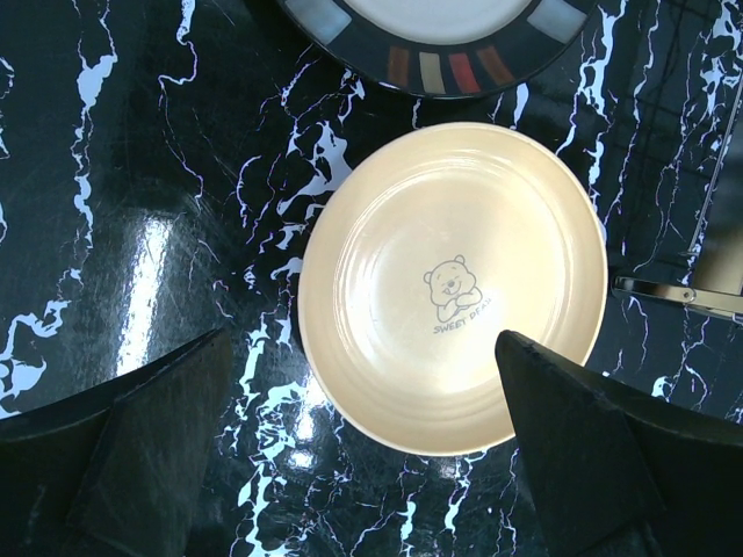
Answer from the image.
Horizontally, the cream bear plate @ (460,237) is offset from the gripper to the right.
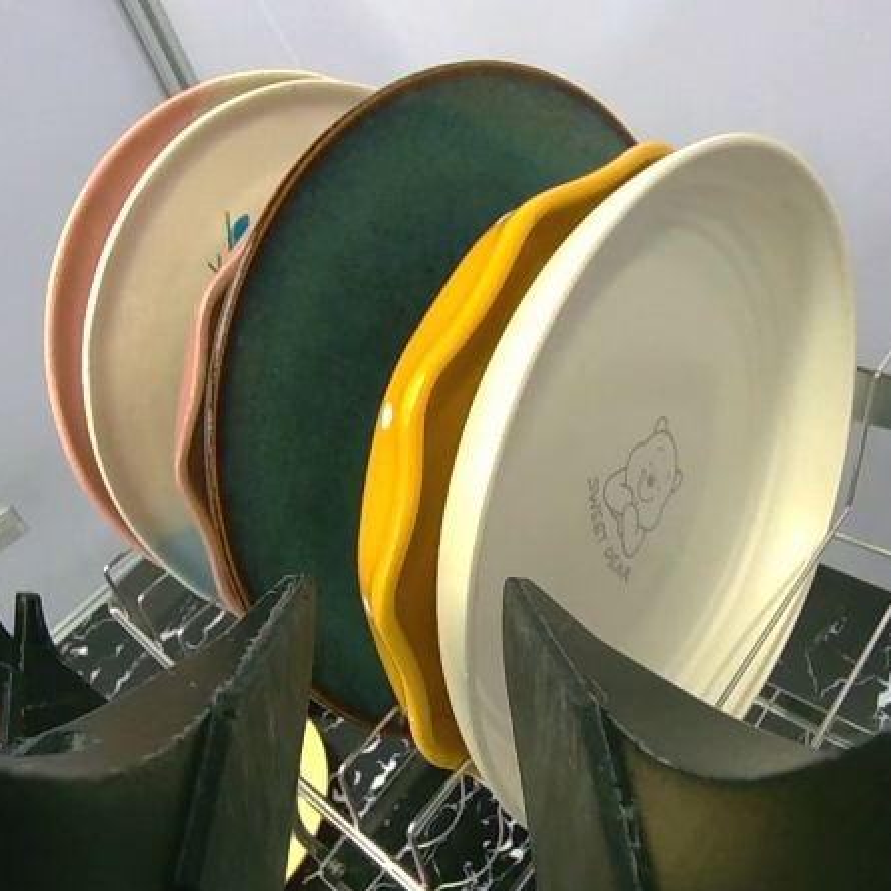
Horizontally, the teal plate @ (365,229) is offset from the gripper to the left.
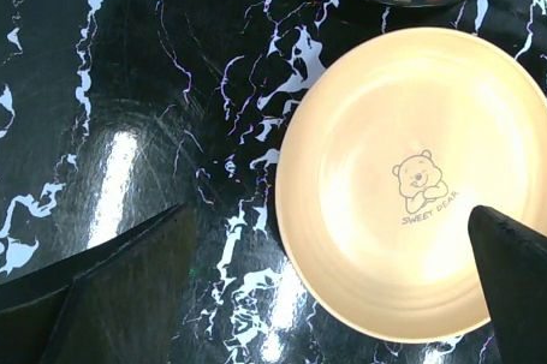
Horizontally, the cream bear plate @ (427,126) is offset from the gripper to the right.
